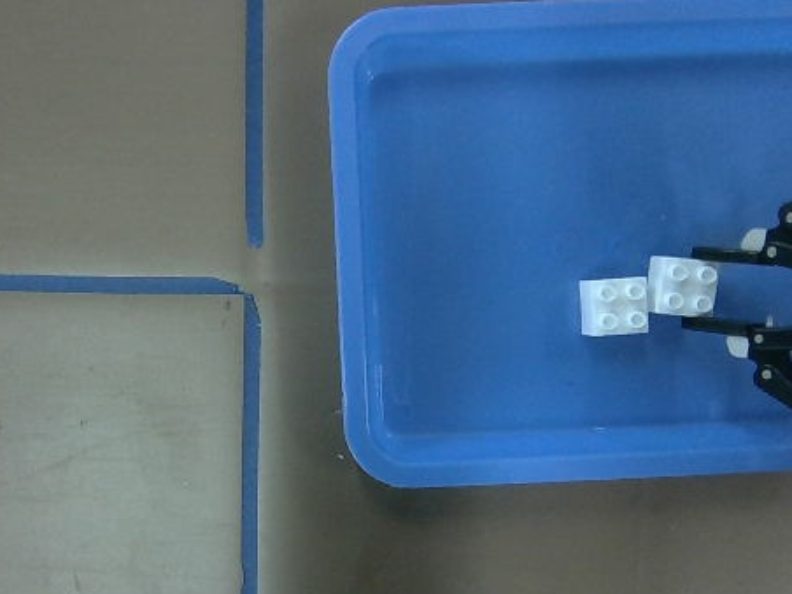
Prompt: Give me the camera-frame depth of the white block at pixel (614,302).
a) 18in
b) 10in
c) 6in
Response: a) 18in

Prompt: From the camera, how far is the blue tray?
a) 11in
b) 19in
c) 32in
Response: b) 19in

